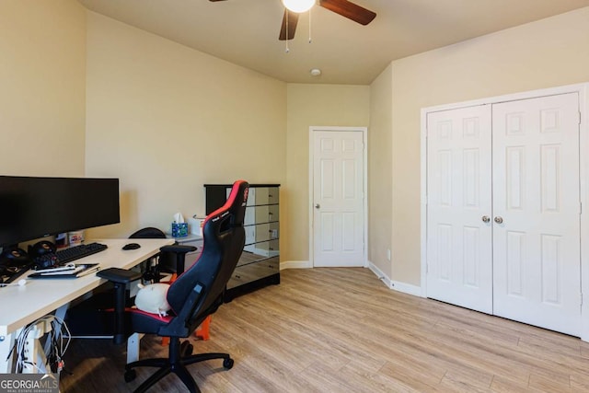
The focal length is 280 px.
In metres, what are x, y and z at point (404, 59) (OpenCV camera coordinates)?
(1.31, -1.64, 3.29)

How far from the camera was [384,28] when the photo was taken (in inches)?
105

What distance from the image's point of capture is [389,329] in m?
2.46

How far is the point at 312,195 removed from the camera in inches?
167

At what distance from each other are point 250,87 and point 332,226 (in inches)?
92.1

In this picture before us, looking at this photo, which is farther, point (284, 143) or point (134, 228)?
point (284, 143)

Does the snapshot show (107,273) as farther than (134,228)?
No

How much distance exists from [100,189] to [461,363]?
9.93 ft

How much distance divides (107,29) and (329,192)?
10.5 feet

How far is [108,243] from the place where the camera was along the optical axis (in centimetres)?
220

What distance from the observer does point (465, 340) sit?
230cm

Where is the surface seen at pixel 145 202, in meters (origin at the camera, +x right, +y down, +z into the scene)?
(-1.50, 0.06, 2.78)

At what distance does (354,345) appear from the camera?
7.28ft

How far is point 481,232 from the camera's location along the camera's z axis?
2814mm

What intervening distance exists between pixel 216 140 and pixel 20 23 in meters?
1.83

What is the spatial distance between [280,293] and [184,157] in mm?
1922

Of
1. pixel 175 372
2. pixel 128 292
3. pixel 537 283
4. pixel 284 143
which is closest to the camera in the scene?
pixel 175 372

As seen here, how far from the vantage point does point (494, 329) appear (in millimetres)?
2488

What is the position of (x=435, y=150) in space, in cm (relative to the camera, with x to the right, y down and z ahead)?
(158, -51, 308)

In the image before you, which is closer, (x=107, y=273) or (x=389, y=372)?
(x=107, y=273)

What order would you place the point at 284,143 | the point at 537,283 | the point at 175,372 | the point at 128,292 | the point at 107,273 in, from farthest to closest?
the point at 284,143 → the point at 537,283 → the point at 128,292 → the point at 175,372 → the point at 107,273

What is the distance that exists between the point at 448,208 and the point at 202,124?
9.66 ft

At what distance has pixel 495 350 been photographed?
216 centimetres
